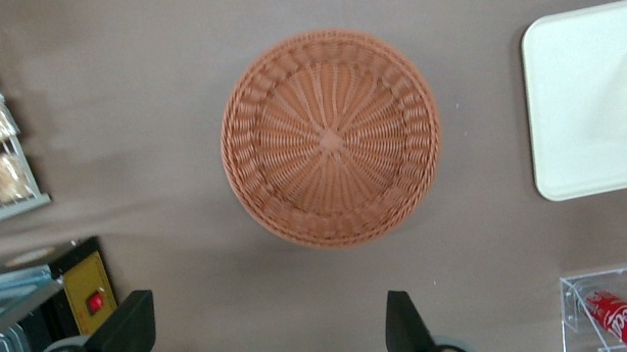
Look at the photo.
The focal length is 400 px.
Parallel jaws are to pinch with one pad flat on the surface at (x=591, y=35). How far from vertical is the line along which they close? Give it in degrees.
1
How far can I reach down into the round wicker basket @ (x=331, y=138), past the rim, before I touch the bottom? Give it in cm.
4.4
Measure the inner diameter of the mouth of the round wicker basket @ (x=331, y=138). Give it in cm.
27.4
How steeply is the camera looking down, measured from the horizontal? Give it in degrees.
80
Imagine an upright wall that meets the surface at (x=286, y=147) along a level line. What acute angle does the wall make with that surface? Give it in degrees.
89
